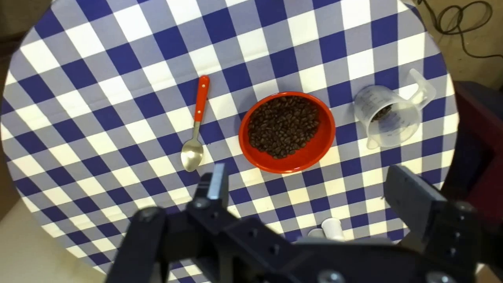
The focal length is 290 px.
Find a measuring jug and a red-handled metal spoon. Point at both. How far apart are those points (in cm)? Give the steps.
Measuring jug: at (397, 128), depth ≈ 50.1 cm
Red-handled metal spoon: at (196, 125), depth ≈ 52.6 cm
Offset across the image ≈ 35.3 cm
Depth offset = 52.6 − 50.1 = 2.5 cm
Distance = √(offset across the image² + depth offset²) = √(35.3² + 2.5²) = 35.4 cm
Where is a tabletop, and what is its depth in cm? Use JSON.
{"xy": [118, 129], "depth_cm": 53.2}
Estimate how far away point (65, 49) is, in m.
0.450
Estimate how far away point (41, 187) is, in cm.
59.9
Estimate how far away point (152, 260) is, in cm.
8.3
